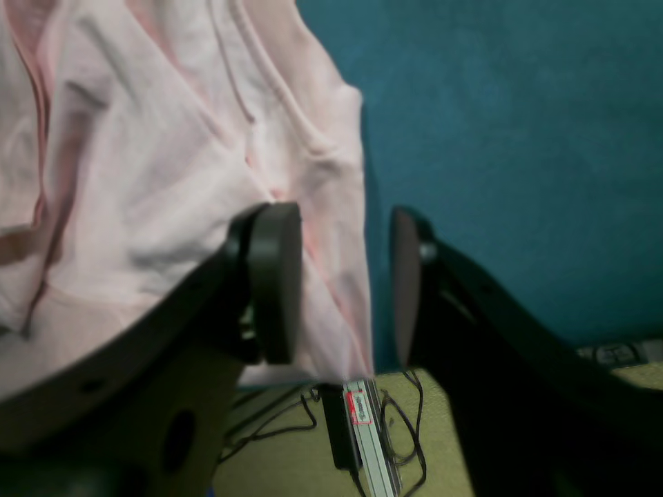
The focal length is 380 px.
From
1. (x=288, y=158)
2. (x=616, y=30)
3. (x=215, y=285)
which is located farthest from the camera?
(x=288, y=158)

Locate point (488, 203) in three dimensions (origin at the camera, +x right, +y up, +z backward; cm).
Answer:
(5.6, 1.6, -13.4)

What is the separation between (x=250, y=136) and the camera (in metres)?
0.167

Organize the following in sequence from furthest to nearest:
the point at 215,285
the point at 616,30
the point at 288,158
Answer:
1. the point at 288,158
2. the point at 616,30
3. the point at 215,285

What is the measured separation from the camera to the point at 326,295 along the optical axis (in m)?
0.148

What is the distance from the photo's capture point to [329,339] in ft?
0.475

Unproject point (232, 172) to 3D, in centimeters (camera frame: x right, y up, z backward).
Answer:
(-4.3, 3.3, -16.5)

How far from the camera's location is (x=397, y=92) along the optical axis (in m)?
0.146

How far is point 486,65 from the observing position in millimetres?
132

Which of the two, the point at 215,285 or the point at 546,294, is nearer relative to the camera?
the point at 215,285

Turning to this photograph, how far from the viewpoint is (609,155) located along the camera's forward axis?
0.389 ft

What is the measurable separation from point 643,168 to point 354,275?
101 millimetres

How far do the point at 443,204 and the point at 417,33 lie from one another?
6.5 cm

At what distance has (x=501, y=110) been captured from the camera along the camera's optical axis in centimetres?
13.0

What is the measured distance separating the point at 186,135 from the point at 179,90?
2.2cm

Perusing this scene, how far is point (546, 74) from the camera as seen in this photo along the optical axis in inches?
4.88

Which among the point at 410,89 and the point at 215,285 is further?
the point at 410,89

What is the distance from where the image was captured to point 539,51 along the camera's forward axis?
12.5 cm

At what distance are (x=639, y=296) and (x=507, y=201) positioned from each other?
2.01 inches

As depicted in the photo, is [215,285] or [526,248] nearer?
[215,285]

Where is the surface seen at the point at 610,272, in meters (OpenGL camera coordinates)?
(0.092, -0.008, -0.121)

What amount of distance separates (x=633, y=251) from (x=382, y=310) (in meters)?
0.087

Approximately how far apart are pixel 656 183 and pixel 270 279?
0.122 metres
